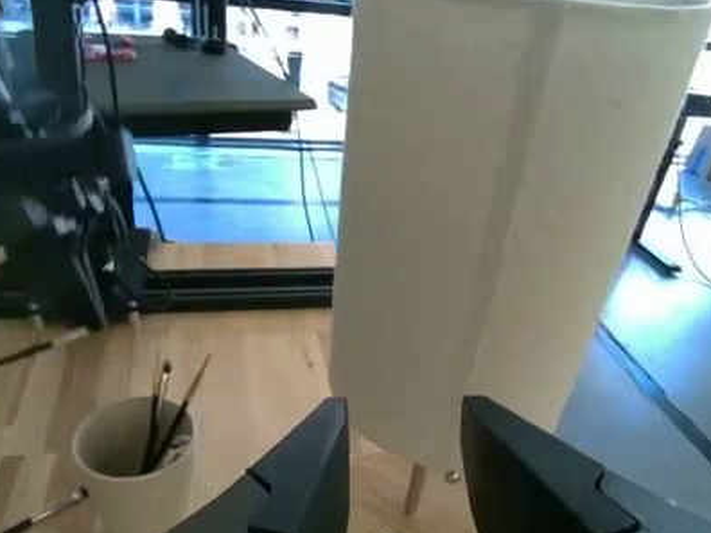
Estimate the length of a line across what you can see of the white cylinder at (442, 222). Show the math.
Actual span ≈ 13.9 cm
Endpoints: (341, 215), (629, 236)
Span in pixels = √((629 - 341)² + (236 - 215)²) = 289 px
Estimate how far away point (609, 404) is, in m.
2.014
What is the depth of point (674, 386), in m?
2.141
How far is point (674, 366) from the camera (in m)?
2.251
